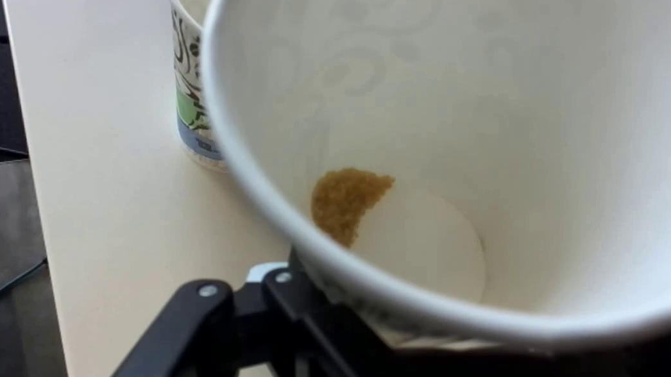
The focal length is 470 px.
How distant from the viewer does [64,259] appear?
225 mm

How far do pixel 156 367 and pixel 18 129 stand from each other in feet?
4.278

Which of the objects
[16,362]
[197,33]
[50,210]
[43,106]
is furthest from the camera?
[16,362]

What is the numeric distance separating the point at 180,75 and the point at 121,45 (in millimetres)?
99

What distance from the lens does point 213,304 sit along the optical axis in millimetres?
104

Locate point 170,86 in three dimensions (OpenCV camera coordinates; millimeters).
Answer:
(-103, -64, 291)

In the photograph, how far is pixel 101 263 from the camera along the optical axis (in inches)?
9.09

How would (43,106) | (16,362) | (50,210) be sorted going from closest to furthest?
1. (50,210)
2. (43,106)
3. (16,362)

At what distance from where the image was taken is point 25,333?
0.936 m

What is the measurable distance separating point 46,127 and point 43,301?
35.46 inches

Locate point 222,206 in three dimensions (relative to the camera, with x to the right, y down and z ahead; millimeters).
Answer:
(-65, 10, 268)

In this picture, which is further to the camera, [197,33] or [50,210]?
[50,210]

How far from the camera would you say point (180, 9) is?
18.2 centimetres

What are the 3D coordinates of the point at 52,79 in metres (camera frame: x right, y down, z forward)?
(-0.163, -0.063, 0.264)

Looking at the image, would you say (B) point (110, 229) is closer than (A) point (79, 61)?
Yes

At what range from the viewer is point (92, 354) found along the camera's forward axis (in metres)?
0.213

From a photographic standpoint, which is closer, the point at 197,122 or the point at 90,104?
the point at 197,122

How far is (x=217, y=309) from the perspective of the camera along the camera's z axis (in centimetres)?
10.3

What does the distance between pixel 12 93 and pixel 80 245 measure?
1198 mm

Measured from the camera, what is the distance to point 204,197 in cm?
26.6

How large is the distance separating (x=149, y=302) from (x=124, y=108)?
0.383 ft

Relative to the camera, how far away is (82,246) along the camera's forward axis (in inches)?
9.10
